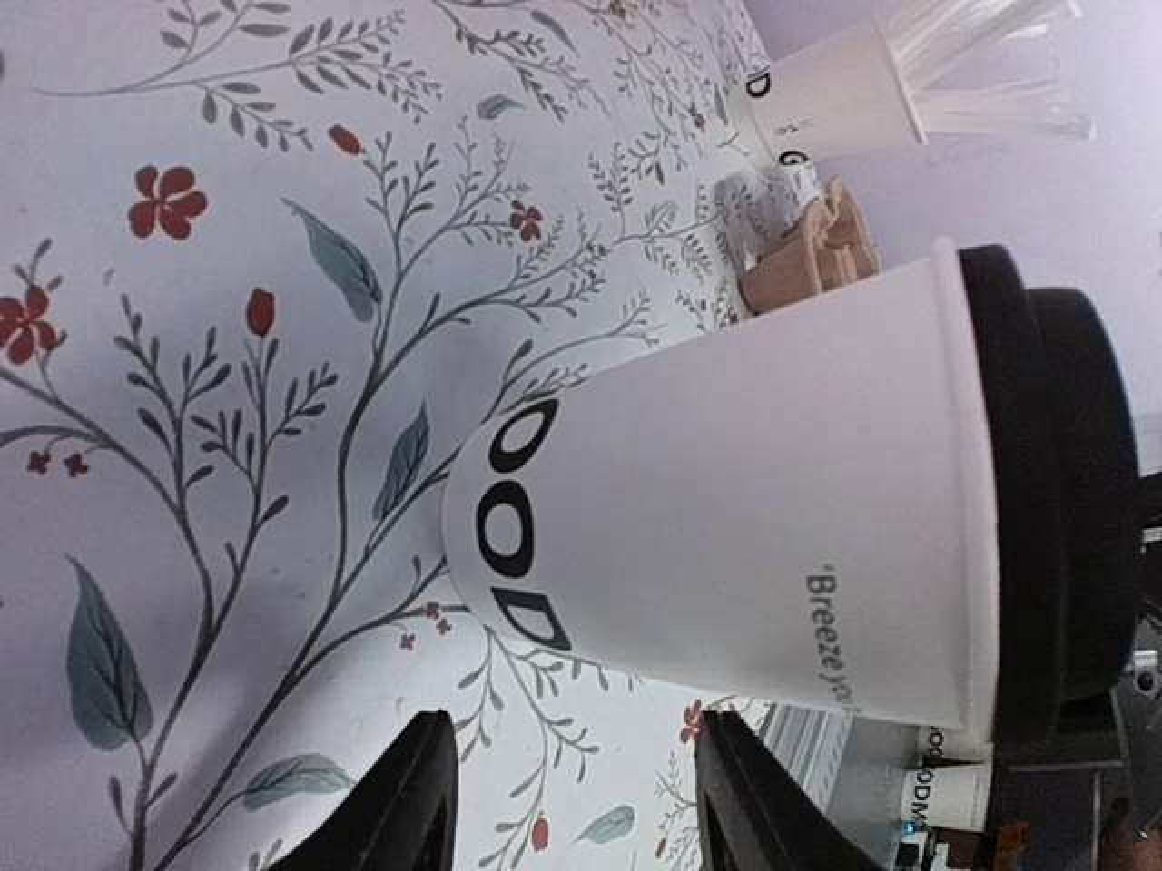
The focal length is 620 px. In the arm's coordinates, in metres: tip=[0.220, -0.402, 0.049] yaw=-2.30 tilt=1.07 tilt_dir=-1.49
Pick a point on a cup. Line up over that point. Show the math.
Cup: at (828, 100)
Where the gripper would land: (408, 699)
Error right in the picture ≈ 0.208 m
Error up in the picture ≈ 0.285 m
Picture right, in the arm's axes = (cos(yaw), sin(yaw)) = (cos(-2.30), sin(-2.30)) = (-0.666, -0.746)
Picture up, in the arm's axes = (-sin(yaw), cos(yaw)) = (0.746, -0.666)
Move = error right · picture right + error up · picture up = 0.208 · (-0.666, -0.746) + 0.285 · (0.746, -0.666) = (0.074, -0.345) m
Target = tip + move = (0.220, -0.402) + (0.074, -0.345) = (0.294, -0.747) m
Distance to move = √(0.074² + (-0.345)²) = 0.353 m
Lined up before the move (within 0.02 m)? 0.353 ≥ 0.02, so no
